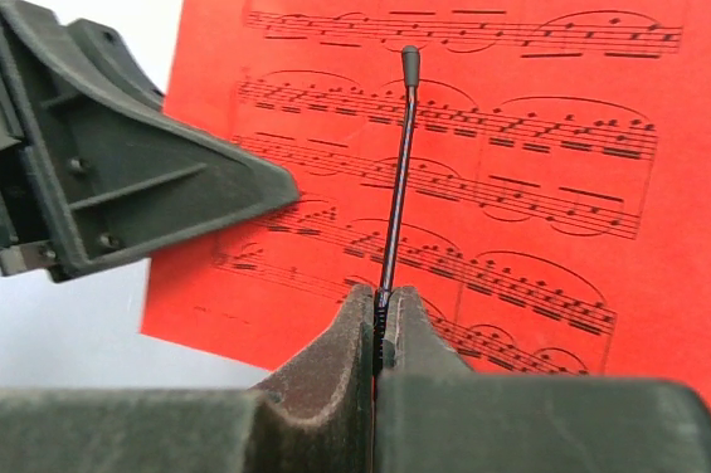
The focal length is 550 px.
### Is the red page on the left or right of the gripper as seen in the photo? Return JSON.
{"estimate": "right"}

### With 7 cm more along my pointing direction, would I still be short of the red page? Return JSON.
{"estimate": false}

